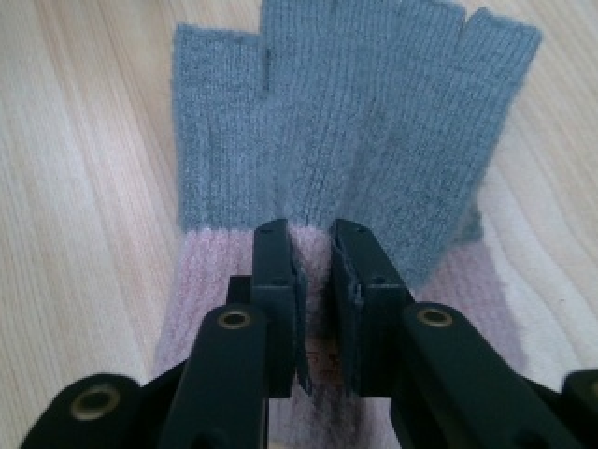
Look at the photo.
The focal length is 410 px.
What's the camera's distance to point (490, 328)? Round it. 15 centimeters
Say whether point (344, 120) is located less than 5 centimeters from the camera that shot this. no
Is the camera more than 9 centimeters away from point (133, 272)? yes
